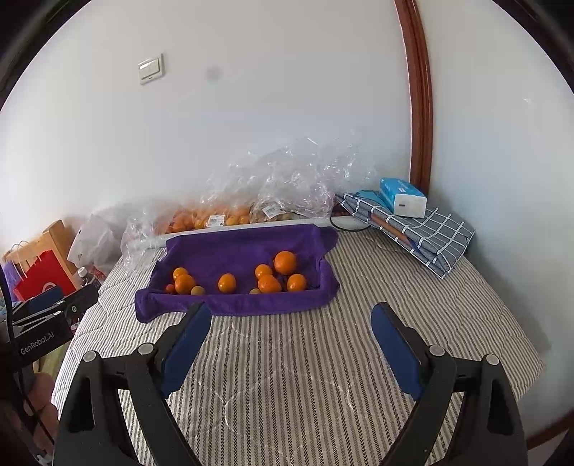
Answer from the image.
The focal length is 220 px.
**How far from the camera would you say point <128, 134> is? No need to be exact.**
50cm

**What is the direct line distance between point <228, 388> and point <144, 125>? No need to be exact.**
71cm

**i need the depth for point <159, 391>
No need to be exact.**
5cm

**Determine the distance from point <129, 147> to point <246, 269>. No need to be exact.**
57cm

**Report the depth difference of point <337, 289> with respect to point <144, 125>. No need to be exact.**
-13cm

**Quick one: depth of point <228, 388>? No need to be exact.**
23cm

